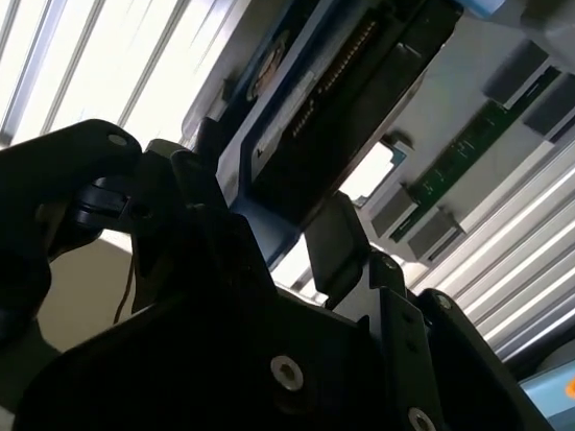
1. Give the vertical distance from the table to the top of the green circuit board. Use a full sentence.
Measured up from the table, the highest point of the green circuit board is at 0.029 m.
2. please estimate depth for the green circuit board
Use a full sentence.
The green circuit board sits 0.245 m from the camera.
